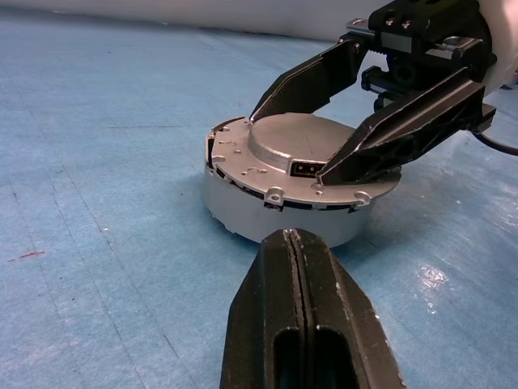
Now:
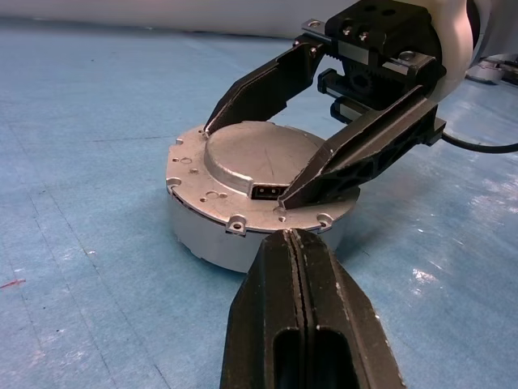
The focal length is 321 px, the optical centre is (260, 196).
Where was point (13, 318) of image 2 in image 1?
[32, 285]
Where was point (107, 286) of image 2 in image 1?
[120, 261]
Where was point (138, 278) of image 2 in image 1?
[150, 255]
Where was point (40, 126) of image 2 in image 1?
[59, 111]
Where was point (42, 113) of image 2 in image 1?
[61, 100]
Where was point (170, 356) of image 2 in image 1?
[179, 328]
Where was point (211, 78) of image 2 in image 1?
[224, 73]
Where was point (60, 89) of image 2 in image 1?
[78, 78]
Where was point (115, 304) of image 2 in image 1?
[127, 278]
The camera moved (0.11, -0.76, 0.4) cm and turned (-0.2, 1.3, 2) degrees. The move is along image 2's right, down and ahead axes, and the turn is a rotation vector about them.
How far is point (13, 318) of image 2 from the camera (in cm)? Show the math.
Match in image 1: (32, 285)
Lens distortion: small
Without the rotation = (32, 285) rotated by (0.2, -1.3, -2) degrees = (24, 293)
Parallax in y = 293 - 318 = -25 px
Pixels from centre = 293 - 196 = 97 px
Depth = (focal length × move down - pixels from centre × move ahead) / parallax = (321 × (-0.76) - 97 × 0.4) / (-25) = (-243.96 - 38.8) / (-25) = -282.76 / (-25) = 11.3 cm
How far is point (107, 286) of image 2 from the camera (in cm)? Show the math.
Match in image 1: (120, 261)
Lens distortion: small
Without the rotation = (120, 261) rotated by (0.2, -1.3, -2) degrees = (114, 266)
Parallax in y = 266 - 286 = -20 px
Pixels from centre = 266 - 196 = 70 px
Depth = (focal length × move down - pixels from centre × move ahead) / parallax = (321 × (-0.76) - 70 × 0.4) / (-20) = (-243.96 - 28) / (-20) = -271.96 / (-20) = 13.6 cm
